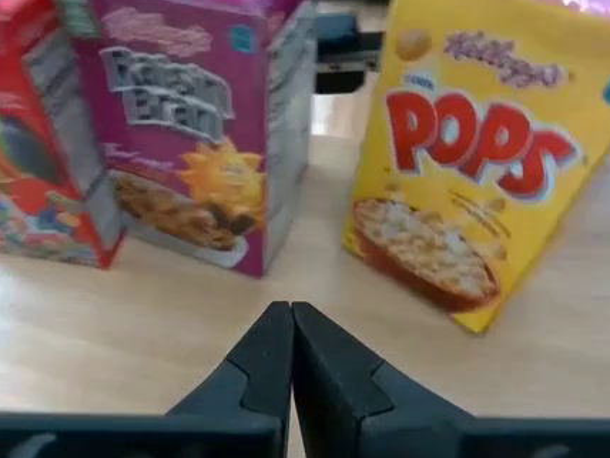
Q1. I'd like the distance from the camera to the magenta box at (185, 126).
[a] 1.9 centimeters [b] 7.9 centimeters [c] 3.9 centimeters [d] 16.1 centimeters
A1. [d]

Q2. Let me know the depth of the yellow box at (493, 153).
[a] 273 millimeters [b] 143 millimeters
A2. [b]

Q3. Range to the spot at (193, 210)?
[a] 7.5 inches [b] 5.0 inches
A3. [a]

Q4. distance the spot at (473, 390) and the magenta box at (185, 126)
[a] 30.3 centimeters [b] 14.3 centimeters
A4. [b]

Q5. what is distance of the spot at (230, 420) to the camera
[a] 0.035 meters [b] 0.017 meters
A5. [a]

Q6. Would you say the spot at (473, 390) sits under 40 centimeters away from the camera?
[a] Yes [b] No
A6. [a]

